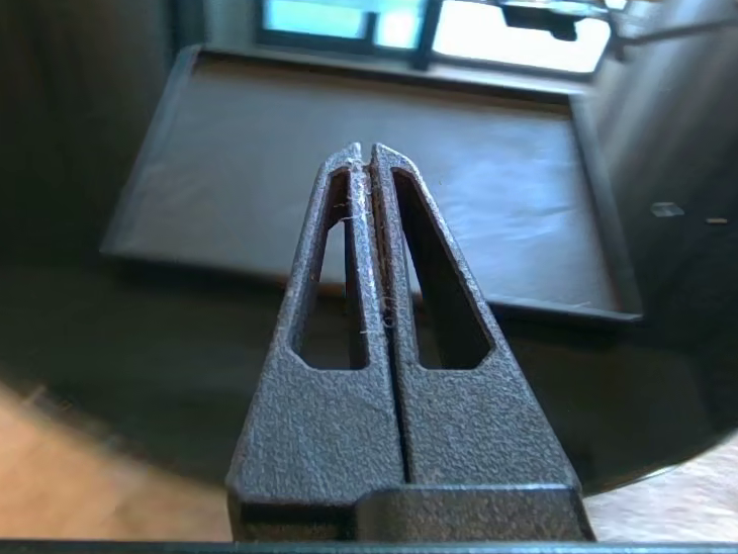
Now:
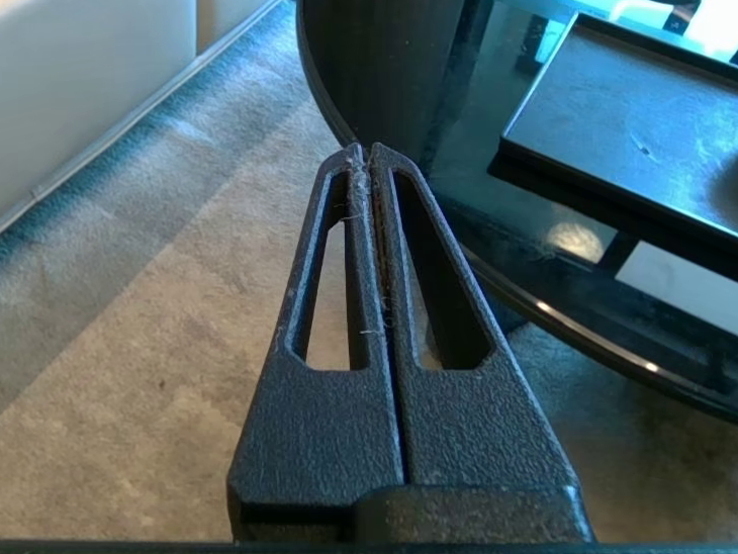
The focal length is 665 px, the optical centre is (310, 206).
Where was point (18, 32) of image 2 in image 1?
out of view
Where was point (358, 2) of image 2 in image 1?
out of view
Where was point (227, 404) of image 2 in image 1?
out of view
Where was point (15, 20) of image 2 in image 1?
out of view
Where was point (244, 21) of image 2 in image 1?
out of view
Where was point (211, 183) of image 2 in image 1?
out of view
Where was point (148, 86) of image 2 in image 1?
out of view
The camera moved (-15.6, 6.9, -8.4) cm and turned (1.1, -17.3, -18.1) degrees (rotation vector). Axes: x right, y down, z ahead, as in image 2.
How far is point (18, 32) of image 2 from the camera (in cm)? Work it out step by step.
Same point in image 1: out of view, so can't triangulate
Depth ≈ 73.8 cm
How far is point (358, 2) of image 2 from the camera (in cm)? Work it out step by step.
Same point in image 1: out of view, so can't triangulate
Depth ≈ 70.6 cm
